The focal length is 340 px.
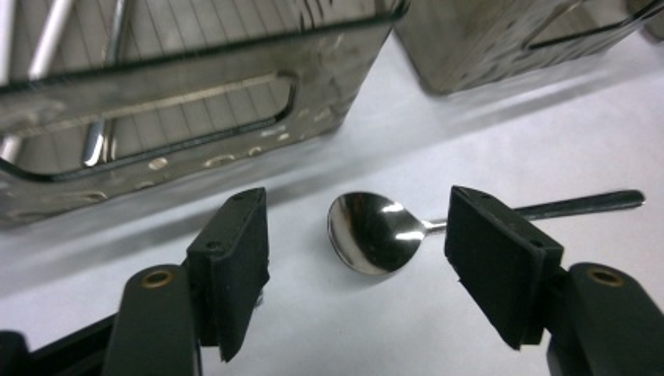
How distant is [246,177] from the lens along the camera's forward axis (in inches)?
5.95

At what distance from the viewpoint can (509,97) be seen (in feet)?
0.647

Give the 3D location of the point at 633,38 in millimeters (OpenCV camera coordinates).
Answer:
(211, -105, 237)

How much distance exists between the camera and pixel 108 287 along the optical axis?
0.128 metres

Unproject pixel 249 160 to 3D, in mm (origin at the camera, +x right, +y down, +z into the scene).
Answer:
(-37, -13, 153)

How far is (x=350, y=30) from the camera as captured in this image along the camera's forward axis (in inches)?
3.67

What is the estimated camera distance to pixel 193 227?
0.141 metres

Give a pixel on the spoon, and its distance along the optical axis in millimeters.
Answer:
(371,234), 143 millimeters

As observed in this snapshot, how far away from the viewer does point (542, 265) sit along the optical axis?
2.68 inches

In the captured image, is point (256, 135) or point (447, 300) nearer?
point (256, 135)

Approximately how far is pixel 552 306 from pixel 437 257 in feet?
0.294

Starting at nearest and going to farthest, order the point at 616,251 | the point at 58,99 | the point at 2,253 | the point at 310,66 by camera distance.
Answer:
the point at 58,99 < the point at 310,66 < the point at 2,253 < the point at 616,251

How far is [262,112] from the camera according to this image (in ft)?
0.526

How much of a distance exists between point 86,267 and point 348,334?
0.105 meters

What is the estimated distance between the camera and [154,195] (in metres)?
0.141

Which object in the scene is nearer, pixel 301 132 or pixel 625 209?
pixel 301 132

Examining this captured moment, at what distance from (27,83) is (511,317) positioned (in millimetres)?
115

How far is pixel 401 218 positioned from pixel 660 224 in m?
0.159
